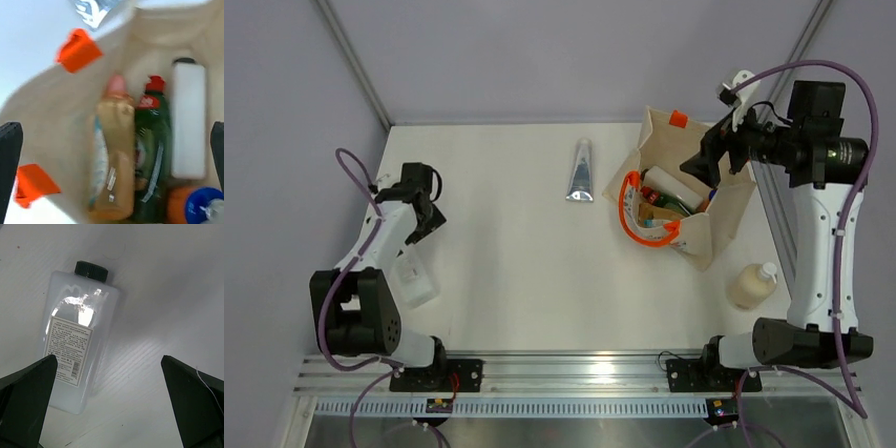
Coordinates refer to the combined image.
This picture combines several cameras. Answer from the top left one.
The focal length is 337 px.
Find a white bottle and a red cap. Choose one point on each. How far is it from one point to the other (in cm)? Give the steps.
White bottle: at (189, 122), depth ≈ 45.1 cm
Red cap: at (156, 84), depth ≈ 48.2 cm
Offset across the image ≈ 6.5 cm
Depth offset = 48.2 - 45.1 = 3.1 cm
Distance = sqrt(offset across the image^2 + depth offset^2) = sqrt(6.5^2 + 3.1^2) = 7.2 cm
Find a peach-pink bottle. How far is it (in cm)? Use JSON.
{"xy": [114, 165], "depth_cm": 42.0}
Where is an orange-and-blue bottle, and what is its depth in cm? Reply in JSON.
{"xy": [201, 211], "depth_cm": 37.8}
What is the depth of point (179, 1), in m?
0.601
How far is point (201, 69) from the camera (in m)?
0.472
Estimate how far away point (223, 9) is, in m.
0.368
